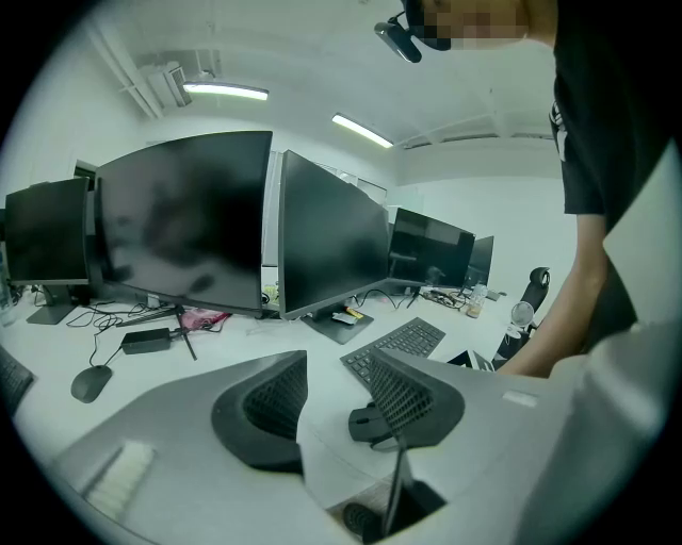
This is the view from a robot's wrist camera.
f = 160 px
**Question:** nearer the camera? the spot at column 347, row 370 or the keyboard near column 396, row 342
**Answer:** The spot at column 347, row 370.

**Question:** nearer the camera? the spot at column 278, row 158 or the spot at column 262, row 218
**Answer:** The spot at column 262, row 218.

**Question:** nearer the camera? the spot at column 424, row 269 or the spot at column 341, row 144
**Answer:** The spot at column 424, row 269.

